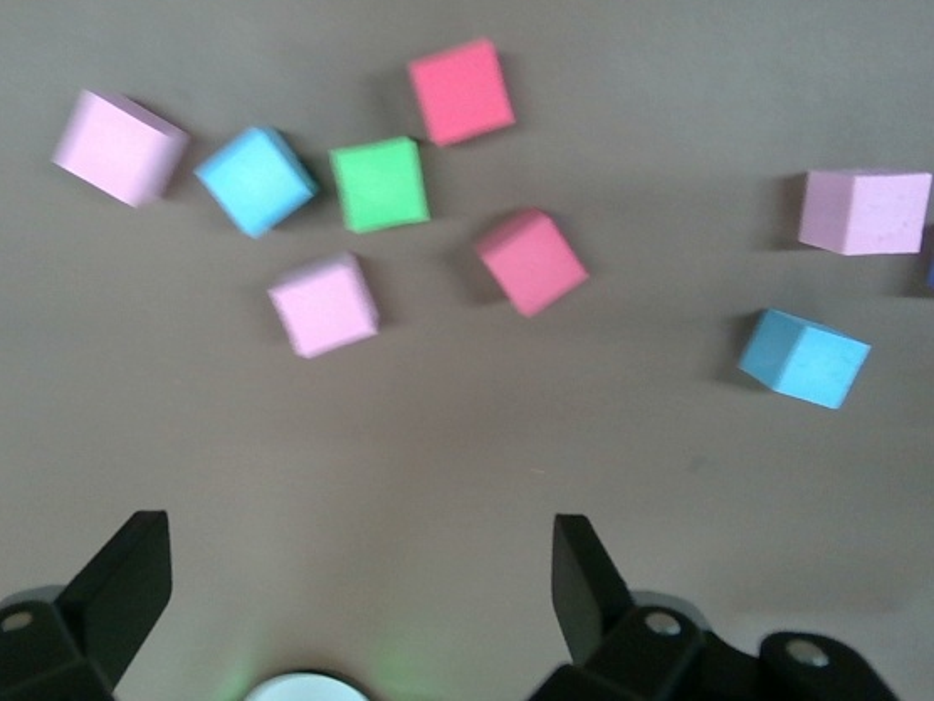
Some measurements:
If you scanned the image starting at its left edge, which would you reach last, the pink block at pixel 125,150 or the small red matte foam cube at pixel 457,83?
the small red matte foam cube
Which way would a fan aimed from the pink block at pixel 125,150 at the small red matte foam cube at pixel 457,83 push the air, right or left as seen by the camera?
right
